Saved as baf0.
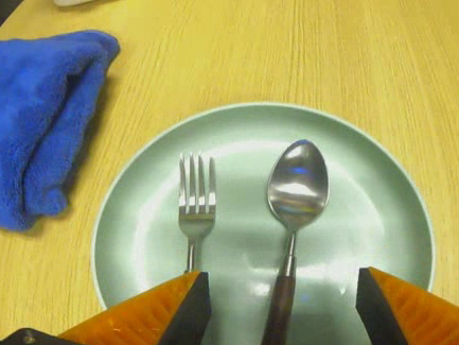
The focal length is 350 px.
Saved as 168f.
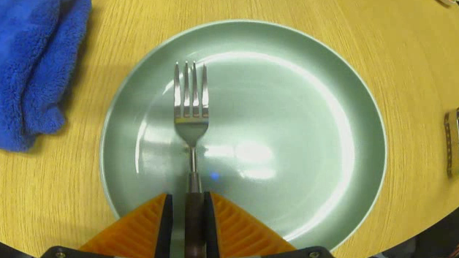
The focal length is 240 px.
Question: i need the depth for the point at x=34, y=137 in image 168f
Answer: 124 millimetres or so.

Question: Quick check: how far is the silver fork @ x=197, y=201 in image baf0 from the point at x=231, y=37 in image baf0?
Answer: Somewhere around 171 millimetres.

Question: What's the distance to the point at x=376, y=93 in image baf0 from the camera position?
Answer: Its depth is about 243 millimetres.

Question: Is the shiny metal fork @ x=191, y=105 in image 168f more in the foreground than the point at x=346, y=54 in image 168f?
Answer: Yes.

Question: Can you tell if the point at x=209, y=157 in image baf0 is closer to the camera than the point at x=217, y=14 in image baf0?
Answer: Yes.

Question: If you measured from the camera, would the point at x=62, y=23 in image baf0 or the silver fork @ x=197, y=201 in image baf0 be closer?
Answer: The nearer one is the silver fork @ x=197, y=201 in image baf0.

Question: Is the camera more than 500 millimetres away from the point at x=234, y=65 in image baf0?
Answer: No.

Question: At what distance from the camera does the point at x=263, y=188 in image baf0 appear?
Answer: Its depth is about 213 millimetres.

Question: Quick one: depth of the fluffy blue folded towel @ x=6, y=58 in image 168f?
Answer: 88 millimetres.

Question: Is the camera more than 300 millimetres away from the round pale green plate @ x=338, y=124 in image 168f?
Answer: No.

